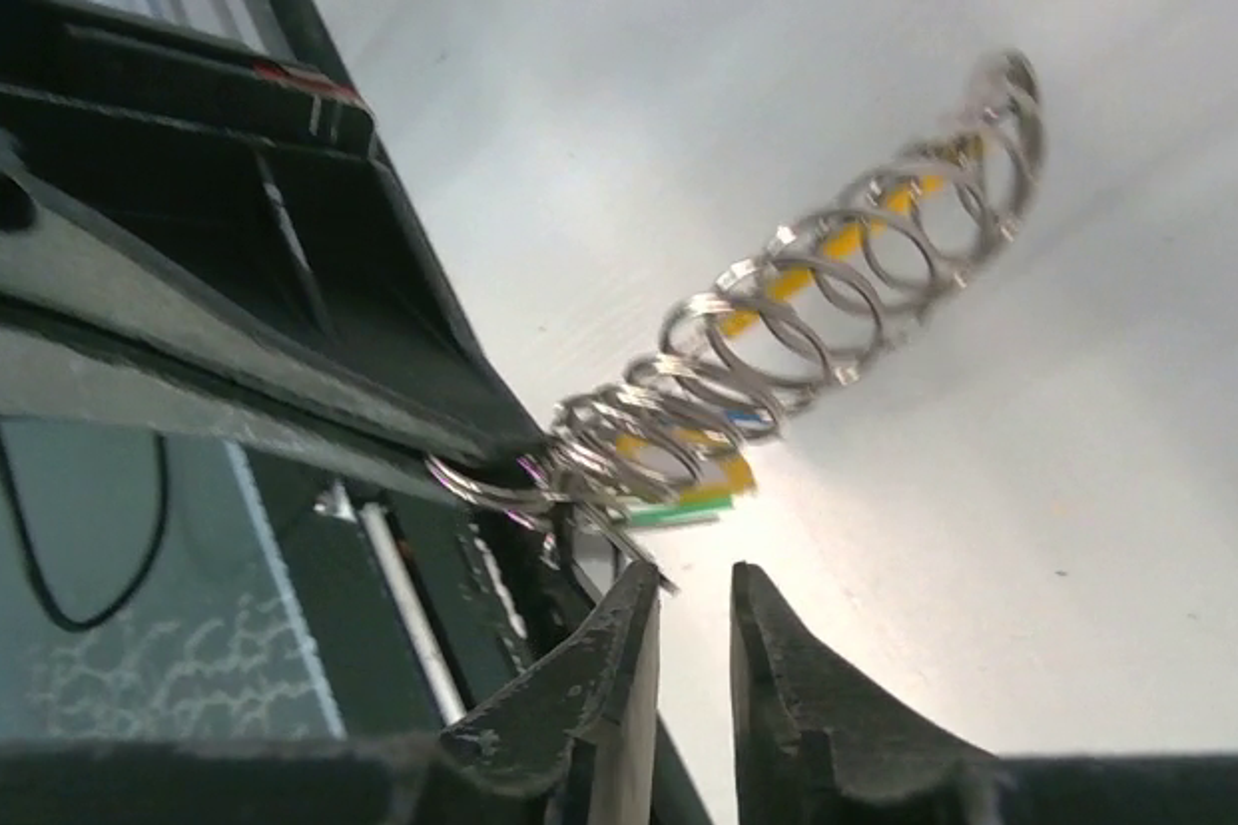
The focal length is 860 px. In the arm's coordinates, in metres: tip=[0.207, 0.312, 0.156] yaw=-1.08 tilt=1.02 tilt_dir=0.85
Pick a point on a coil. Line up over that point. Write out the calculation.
Coil: at (985, 158)
Where the gripper would land: (921, 543)
Gap right in the image: about 0.022 m
Gap up in the image: about 0.122 m
Image right, in the arm's axes = (cos(yaw), sin(yaw)) = (cos(-1.08), sin(-1.08)) = (0.471, -0.882)
Image up, in the arm's axes = (-sin(yaw), cos(yaw)) = (0.882, 0.471)
Move = gap right * image right + gap up * image up = 0.022 * (0.471, -0.882) + 0.122 * (0.882, 0.471) = (0.118, 0.038) m
Goal = tip + move = (0.207, 0.312) + (0.118, 0.038) = (0.325, 0.350) m
Length of the move = sqrt(0.118^2 + 0.038^2) = 0.124 m
Lined up before moving (within 0.02 m)? 0.124 >= 0.02, so no
